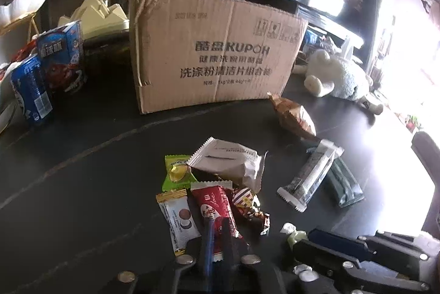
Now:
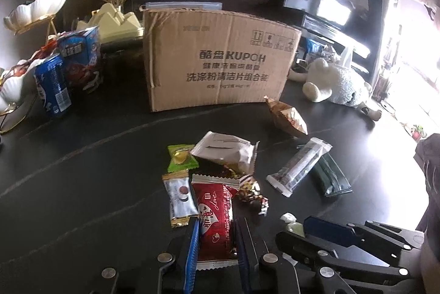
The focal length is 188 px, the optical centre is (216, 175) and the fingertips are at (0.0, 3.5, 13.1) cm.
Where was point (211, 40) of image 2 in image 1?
[209, 29]
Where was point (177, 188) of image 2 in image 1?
[177, 213]
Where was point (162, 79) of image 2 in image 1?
[152, 76]
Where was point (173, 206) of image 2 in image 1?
[174, 235]
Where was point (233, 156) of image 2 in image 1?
[237, 170]
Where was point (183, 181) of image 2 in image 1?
[183, 202]
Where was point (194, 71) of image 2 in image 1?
[189, 65]
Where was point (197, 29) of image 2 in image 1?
[192, 16]
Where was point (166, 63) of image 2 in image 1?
[156, 57]
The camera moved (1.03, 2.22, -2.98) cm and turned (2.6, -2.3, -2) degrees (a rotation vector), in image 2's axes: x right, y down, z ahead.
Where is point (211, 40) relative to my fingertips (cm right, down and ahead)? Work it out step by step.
Same point in image 1: (209, 29)
Lens distortion: too large to triangulate
Depth by eye ≈ 19.3 cm
Right of the camera ≈ -0.7 cm
Down from the camera ≈ -17.1 cm
Offset = (right, down, depth) - fingertips = (-0.7, -17.1, 19.3) - (0.0, 3.5, 13.1) = (-0.7, -20.6, 6.2) cm
If I closed now, would that point be between the fingertips? no
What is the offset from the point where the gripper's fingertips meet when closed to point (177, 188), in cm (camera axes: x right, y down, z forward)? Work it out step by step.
Same point in image 1: (177, 213)
Lens distortion: small
Without the rotation = (177, 213) rotated by (-2.6, 2.3, 2) degrees = (183, 220)
Disparity in y = 220 - 188 = 32 px
Pixels from centre = 220 - 175 = 45 px
Depth = (focal length · move down - pixels from centre · move ahead) / disparity = (188 · 2.22 - 45 · (-2.98)) / 32 = (417.36 - (-134.1)) / 32 = 551.46 / 32 = 17.2 cm
Right of the camera = (x - centre x) · depth / focal length = (177 - 216) · 17.2 / 188 = -3.6 cm
Down from the camera = (y - centre y) · depth / focal length = (188 - 175) · 17.2 / 188 = 1.2 cm
Offset = (right, down, depth) - fingertips = (-3.6, 1.2, 17.2) - (0.0, 3.5, 13.1) = (-3.6, -2.3, 4.1) cm
If I closed now, would that point be between the fingertips? no
